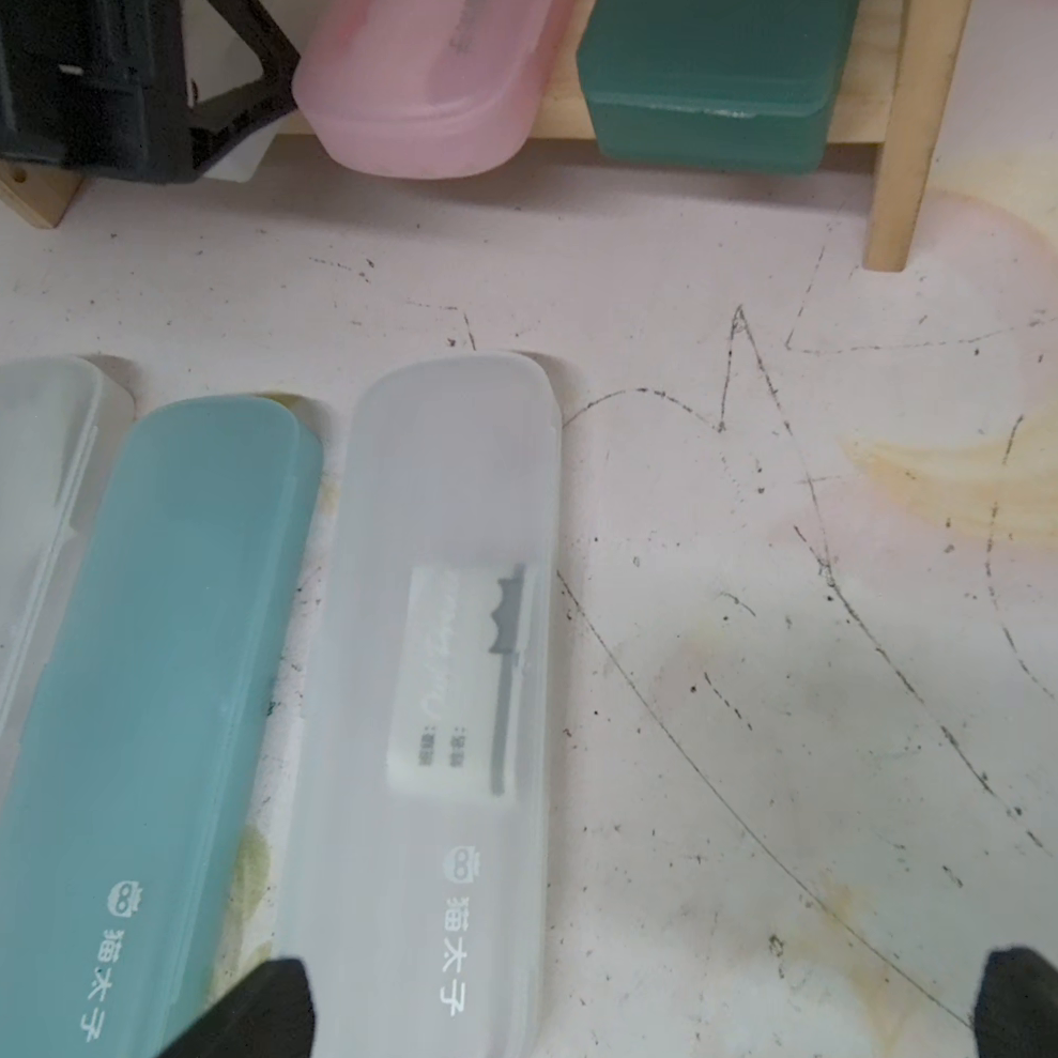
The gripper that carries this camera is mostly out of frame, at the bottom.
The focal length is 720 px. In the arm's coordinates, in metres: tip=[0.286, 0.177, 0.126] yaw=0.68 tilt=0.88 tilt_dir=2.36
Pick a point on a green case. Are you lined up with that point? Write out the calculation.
Green case: at (715, 37)
Going straight down, the gripper lands at: (695, 955)
Offset right in the picture ≈ 0.017 m
Offset up in the picture ≈ 0.206 m
Picture right, in the arm's axes = (cos(yaw), sin(yaw)) = (cos(0.68), sin(0.68)) = (0.778, 0.629)
Picture up, in the arm's axes = (-sin(yaw), cos(yaw)) = (-0.629, 0.778)
Move = offset right × picture right + offset up × picture up = 0.017 × (0.778, 0.629) + 0.206 × (-0.629, 0.778) = (-0.116, 0.171) m
New position = tip + move = (0.286, 0.177) + (-0.116, 0.171) = (0.170, 0.348) m
Distance to move = √((-0.116)² + 0.171²) = 0.207 m
Lined up (within 0.02 m)? 0.207 ≥ 0.02, so no
